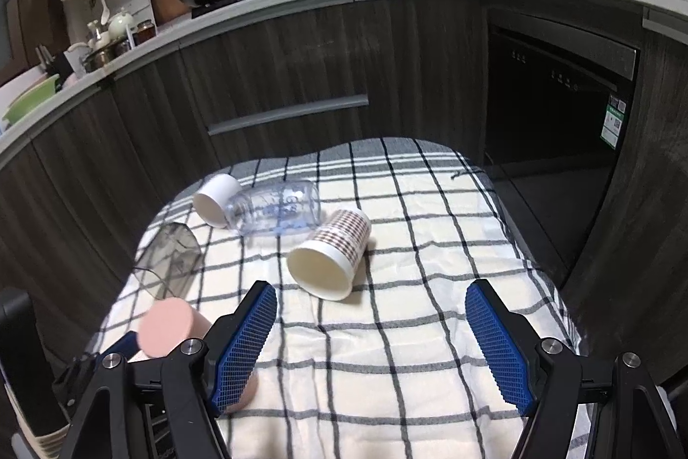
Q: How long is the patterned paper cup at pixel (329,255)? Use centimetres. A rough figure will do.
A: ~10cm
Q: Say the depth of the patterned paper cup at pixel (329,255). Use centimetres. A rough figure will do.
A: ~28cm
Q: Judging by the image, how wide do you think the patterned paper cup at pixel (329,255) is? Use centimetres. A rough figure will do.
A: ~6cm
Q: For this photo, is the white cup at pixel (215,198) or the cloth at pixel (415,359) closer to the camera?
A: the cloth
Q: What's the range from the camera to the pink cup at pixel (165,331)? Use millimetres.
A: ~173mm
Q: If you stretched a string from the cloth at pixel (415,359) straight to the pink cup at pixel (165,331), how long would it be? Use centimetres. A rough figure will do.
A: ~21cm
